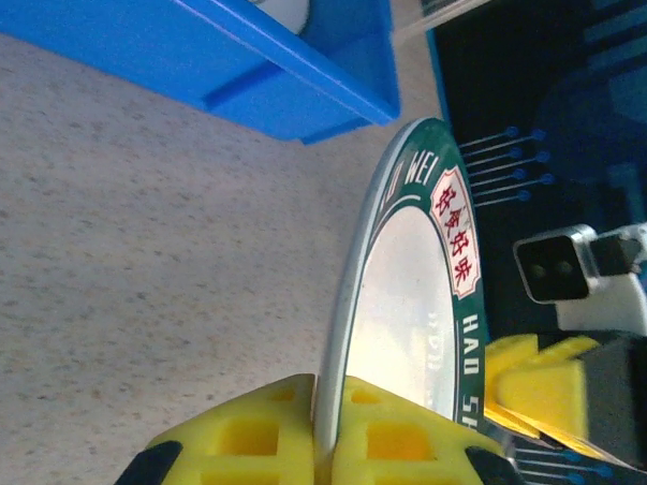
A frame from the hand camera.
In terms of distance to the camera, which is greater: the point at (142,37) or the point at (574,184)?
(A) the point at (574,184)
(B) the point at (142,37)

A

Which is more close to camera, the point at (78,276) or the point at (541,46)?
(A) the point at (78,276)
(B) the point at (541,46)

A

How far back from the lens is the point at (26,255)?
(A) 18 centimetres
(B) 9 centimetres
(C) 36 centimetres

A

